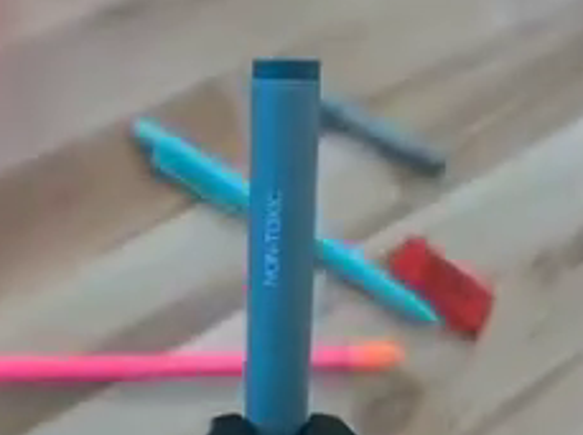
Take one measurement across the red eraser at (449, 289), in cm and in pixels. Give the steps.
Real size ≈ 4.9 cm
Edge pixels: (401, 244), (485, 323)
Size in the image = √((485 − 401)² + (323 − 244)²) = 115 px
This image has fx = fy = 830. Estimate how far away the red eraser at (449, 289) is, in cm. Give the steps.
Distance = focal length × real size / size in the image = 830 × 4.9 / 115 = 35.4 cm
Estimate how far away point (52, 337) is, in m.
0.299
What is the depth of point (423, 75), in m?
0.367
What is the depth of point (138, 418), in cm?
30.4
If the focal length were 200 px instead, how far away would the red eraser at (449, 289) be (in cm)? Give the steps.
Distance = focal length × real size / size in the image = 200 × 4.9 / 115 = 8.5 cm
